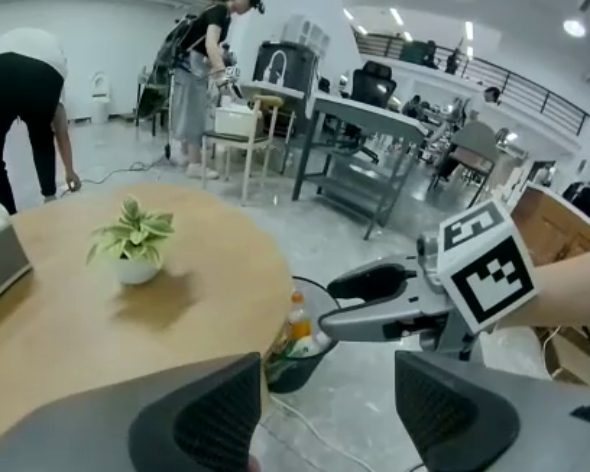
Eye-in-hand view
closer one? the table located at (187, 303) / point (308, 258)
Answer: The table located at (187, 303).
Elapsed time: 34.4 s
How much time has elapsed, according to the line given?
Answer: 34.4 seconds
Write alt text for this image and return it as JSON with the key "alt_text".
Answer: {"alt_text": "Gripper's view of a round wooden table with a small potted plant, a second gripper with black-and-white markers over a bin, and people in a busy workspace behind."}
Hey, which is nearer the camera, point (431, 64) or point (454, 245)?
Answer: Point (454, 245).
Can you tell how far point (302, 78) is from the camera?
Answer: Approximately 2063mm.
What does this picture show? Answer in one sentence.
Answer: A wide-angle view of a large, bright workspace shows gripper jaws in the foreground beside a round wooden table with a small potted plant, a bin holding an orange bottle, and people working in the background.
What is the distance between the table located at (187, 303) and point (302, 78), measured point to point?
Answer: Approximately 2542mm.
